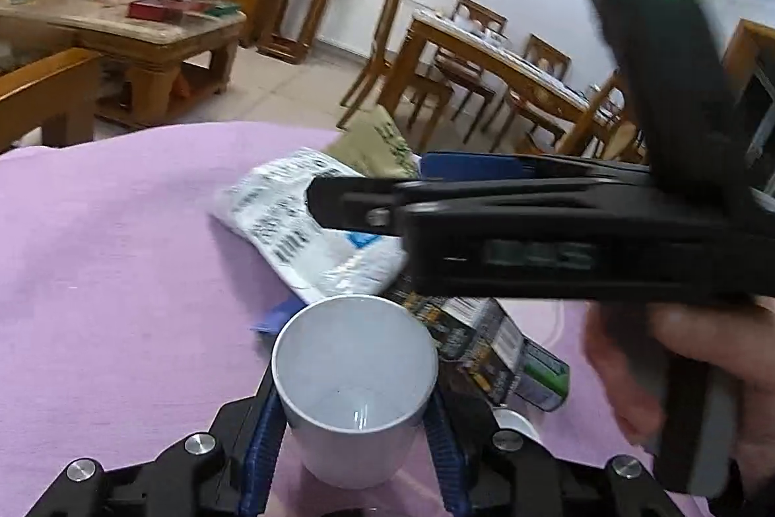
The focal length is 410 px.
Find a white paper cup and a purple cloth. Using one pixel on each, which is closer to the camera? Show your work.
White paper cup: pixel (354, 366), depth: about 11.8 cm
Purple cloth: pixel (72, 310), depth: about 14.1 cm
Depths: 11.8 < 14.1
Closer: white paper cup
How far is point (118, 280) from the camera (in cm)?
16.1
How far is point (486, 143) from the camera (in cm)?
314.6
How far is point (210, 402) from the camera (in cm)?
14.3
